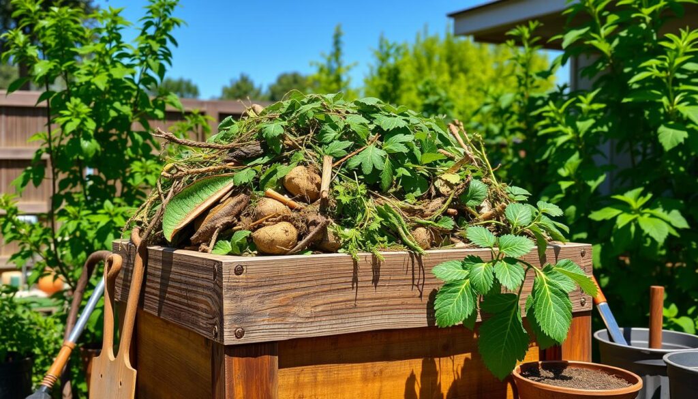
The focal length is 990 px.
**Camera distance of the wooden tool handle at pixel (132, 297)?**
approx. 203.2cm

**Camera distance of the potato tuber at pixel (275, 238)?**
approx. 186.3cm

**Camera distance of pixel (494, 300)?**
approx. 191.6cm

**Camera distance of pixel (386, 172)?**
approx. 200.8cm

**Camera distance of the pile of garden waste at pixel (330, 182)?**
approx. 201.1cm

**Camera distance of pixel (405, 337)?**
approx. 195.0cm

